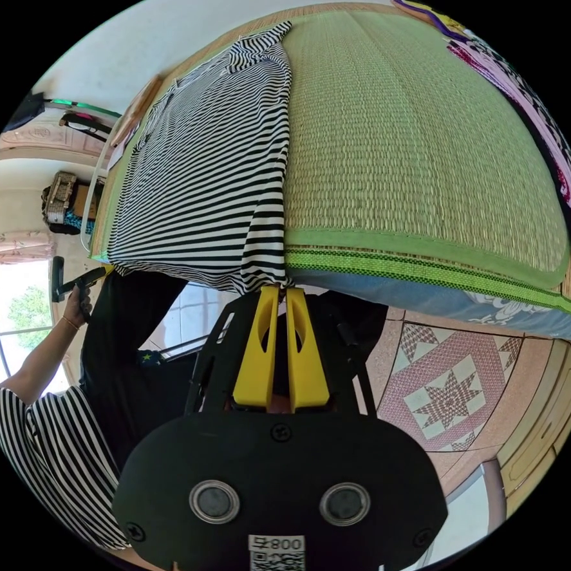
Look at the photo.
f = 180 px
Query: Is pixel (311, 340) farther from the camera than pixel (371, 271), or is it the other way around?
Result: Pixel (371, 271)
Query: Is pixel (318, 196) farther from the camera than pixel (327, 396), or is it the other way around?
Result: Pixel (318, 196)
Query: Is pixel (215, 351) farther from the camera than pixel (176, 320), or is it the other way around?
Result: Pixel (176, 320)
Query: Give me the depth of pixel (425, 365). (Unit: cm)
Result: 50.8 cm
